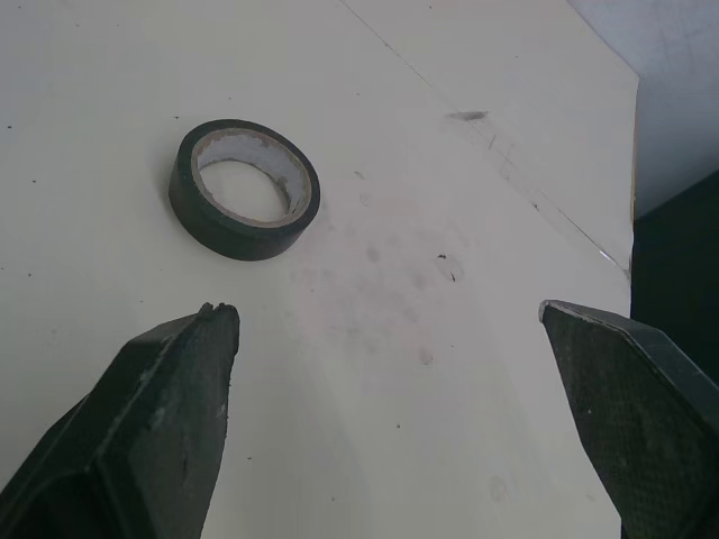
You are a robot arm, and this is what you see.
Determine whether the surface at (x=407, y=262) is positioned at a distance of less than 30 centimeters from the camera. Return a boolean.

true

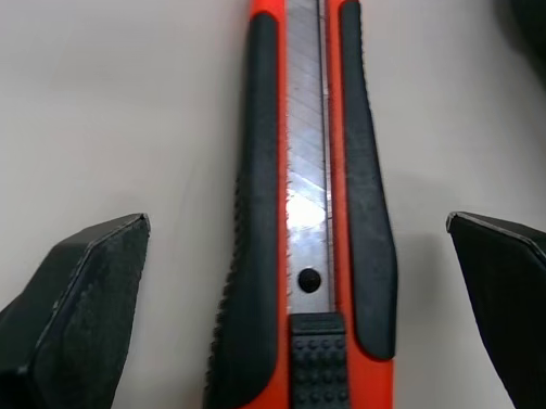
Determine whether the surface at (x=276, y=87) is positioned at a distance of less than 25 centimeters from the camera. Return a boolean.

true

